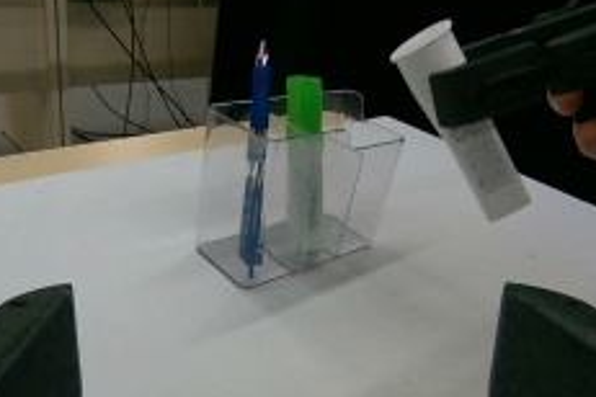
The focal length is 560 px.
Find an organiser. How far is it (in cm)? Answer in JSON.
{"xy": [328, 168], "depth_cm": 34.2}
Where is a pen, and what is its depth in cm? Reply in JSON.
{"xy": [264, 73], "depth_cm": 28.7}
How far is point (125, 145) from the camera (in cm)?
57.7
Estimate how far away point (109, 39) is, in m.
1.682
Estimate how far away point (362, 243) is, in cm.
41.4
